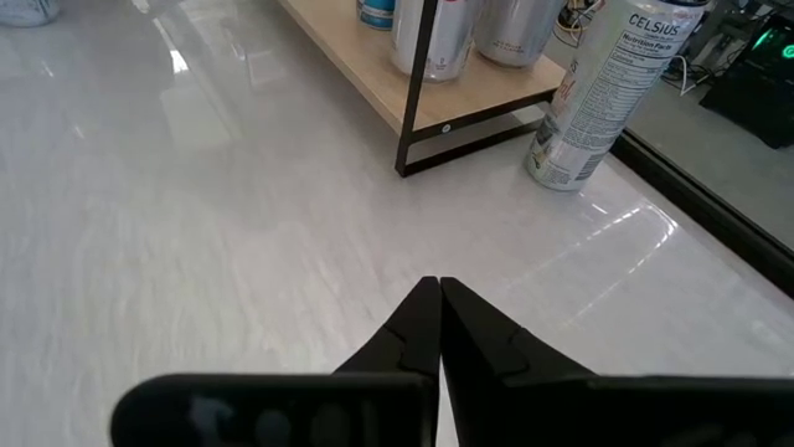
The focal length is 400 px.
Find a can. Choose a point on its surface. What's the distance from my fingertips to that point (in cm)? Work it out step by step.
Where the fingertips would meet: pixel (438, 295), depth: about 10.9 cm
Can: pixel (638, 32), depth: about 24.3 cm
Forward = object depth - fingertip depth = 24.3 - 10.9 = 13.4 cm
Right of the fingertips: about 13.5 cm
Down from the fingertips: about -13.7 cm
Total distance = sqrt(forward^2 + right^2 + down^2) = sqrt(13.4^2 + 13.5^2 + (-13.7)^2) = 23.4 cm
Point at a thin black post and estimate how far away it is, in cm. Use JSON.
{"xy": [419, 55], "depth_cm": 25.5}
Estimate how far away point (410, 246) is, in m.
0.296
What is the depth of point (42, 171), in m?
0.293
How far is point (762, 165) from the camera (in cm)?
175.3
